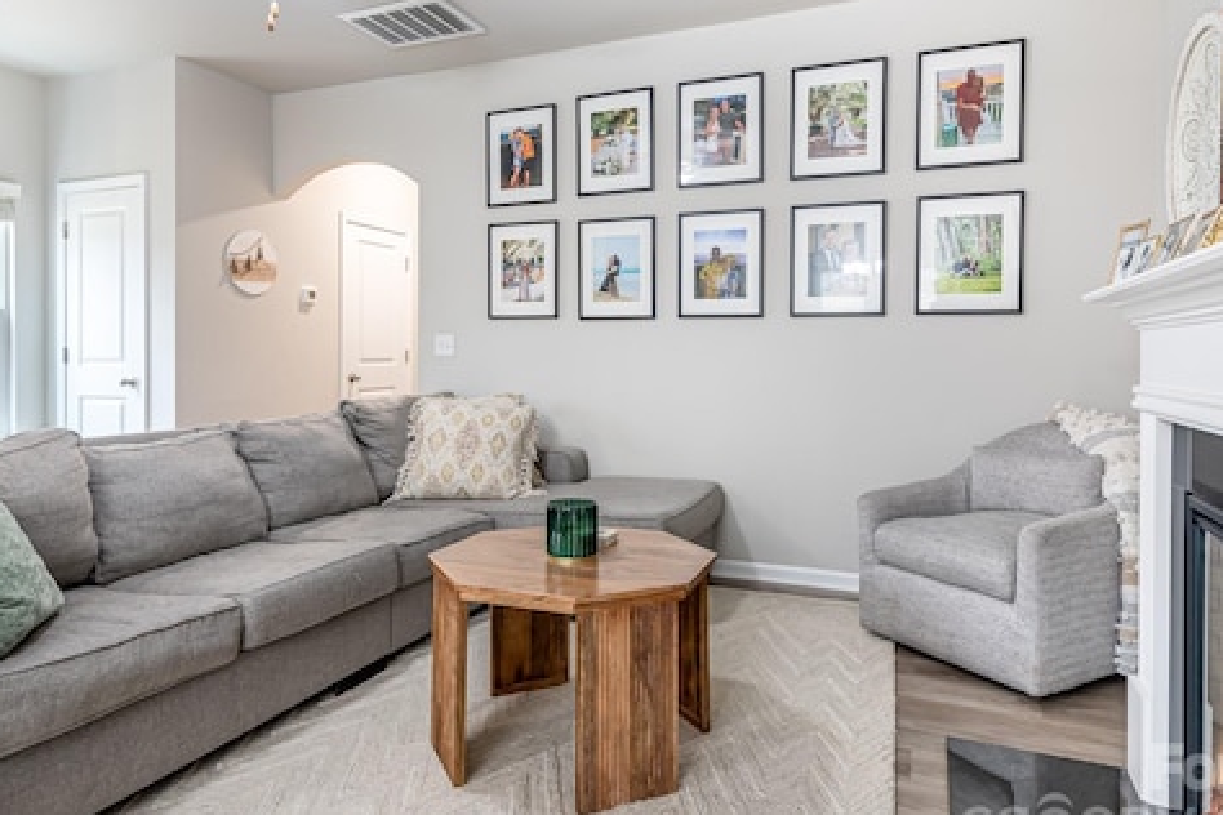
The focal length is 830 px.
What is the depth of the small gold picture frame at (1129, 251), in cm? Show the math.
Edge pixels: (1148, 219), (1110, 282)
Actual size ~ 21.1 cm
Size in pixels = sqrt((1148 - 1110)**2 + (282 - 219)**2) = 74 px
Distance from the camera = focal length * actual size / size in pixels = 830 * 21.1 / 74 = 236.7 cm
